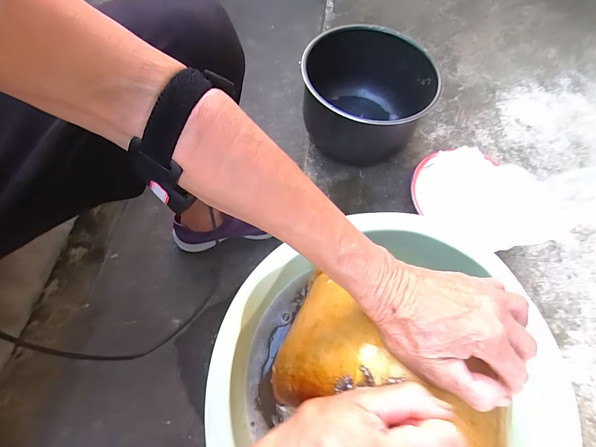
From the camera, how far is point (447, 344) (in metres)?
0.213

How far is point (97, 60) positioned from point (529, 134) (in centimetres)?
80.8

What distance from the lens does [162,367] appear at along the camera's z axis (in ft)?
1.815

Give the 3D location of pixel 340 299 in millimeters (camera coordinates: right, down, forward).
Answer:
(39, 70, 291)

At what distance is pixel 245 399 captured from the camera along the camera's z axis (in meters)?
0.347

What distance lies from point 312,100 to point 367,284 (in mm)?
373

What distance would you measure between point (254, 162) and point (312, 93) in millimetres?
338

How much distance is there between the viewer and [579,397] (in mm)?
455

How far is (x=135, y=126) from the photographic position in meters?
0.194

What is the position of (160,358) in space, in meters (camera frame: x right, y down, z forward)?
(-0.245, 0.240, 0.561)

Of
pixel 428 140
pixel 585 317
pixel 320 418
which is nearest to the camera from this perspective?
pixel 320 418

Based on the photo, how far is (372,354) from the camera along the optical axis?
9.56 inches

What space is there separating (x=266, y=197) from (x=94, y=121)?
115mm

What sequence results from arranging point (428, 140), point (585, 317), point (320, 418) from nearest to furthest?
point (320, 418), point (585, 317), point (428, 140)

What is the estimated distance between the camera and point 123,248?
651 mm

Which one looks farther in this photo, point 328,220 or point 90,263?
point 90,263

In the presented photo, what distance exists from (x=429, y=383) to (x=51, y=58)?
29.1 cm

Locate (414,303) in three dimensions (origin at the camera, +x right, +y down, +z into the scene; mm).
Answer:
(83, 57, 224)

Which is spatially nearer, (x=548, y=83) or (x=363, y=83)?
(x=363, y=83)

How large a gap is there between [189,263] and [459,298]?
536mm

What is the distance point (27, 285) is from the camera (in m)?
0.451

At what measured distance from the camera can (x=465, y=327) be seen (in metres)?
0.212
